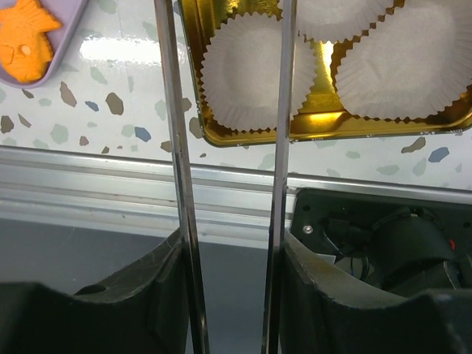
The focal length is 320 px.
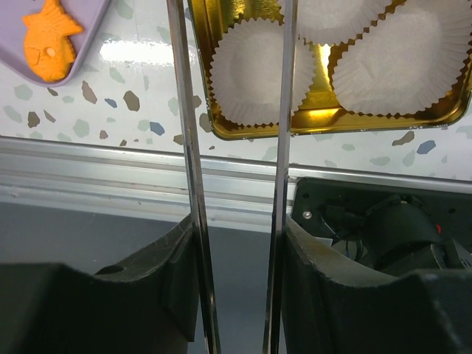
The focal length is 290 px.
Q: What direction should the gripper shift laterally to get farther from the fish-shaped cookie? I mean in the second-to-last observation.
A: Right
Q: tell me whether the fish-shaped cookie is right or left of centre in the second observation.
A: Left
